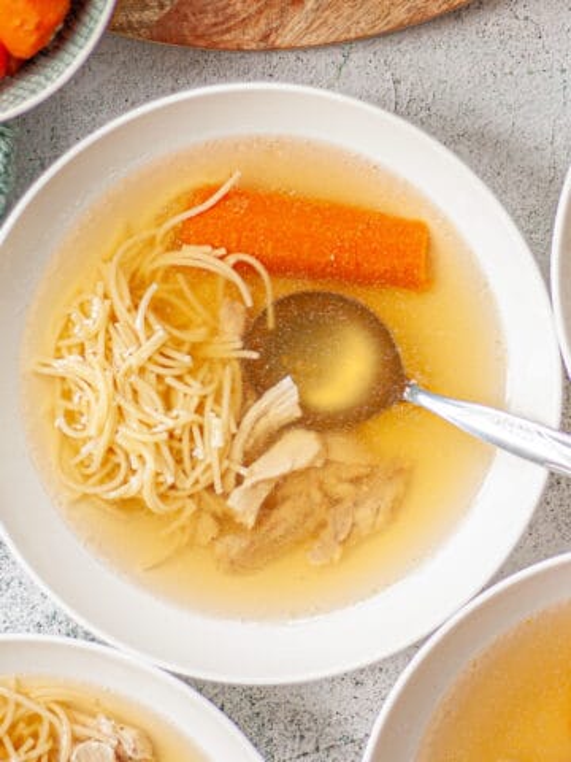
<question>Let me know the depth of the point at (130,207).</question>
<answer>594 mm</answer>
<question>Tell me the distance from the viewpoint to the orange carrot near (314,238).</question>
<answer>591 mm</answer>
<question>Judging from the image, how far is the point at (130,207) from the spoon bowl near (327,357)?</question>
<answer>84 mm</answer>
<question>Judging from the image, how far is the shredded chicken near (318,515) from the orange carrot near (314,238)?</question>
<answer>94 mm</answer>
<question>the depth at the shredded chicken near (318,515)?</question>
<answer>600 mm</answer>
<question>Find the depth of the spoon bowl near (327,357).</question>
<answer>595 mm</answer>
